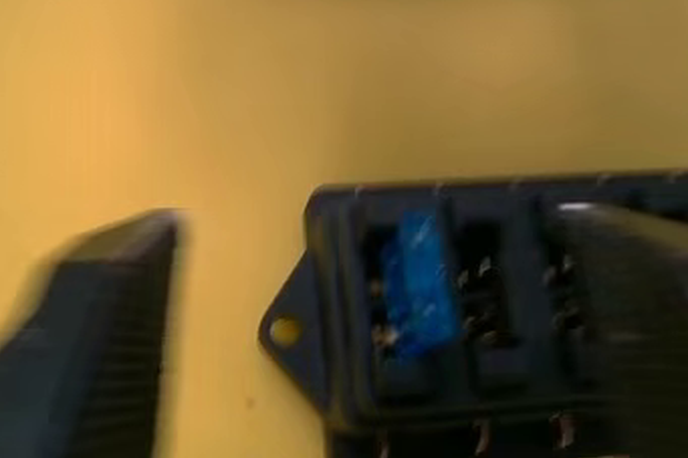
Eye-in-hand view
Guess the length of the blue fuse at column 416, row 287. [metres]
0.021 metres
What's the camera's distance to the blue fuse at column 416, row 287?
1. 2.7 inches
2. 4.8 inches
2
